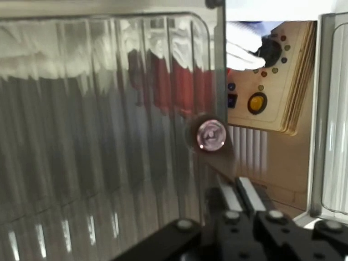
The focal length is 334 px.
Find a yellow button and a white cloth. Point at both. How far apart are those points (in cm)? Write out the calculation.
Yellow button: at (256, 104), depth ~ 34.2 cm
White cloth: at (241, 47), depth ~ 28.9 cm
Difference across the image ~ 4.8 cm
Depth difference = 34.2 - 28.9 = 5.3 cm
Straight-line distance = sqrt(difference across the image**2 + depth difference**2) = sqrt(4.8**2 + 5.3**2) = 7.2 cm
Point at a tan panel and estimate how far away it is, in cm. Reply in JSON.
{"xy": [279, 91], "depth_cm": 32.5}
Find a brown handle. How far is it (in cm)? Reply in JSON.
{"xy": [221, 156], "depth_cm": 16.8}
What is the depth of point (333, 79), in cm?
32.1
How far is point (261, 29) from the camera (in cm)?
29.8
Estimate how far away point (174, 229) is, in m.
0.119
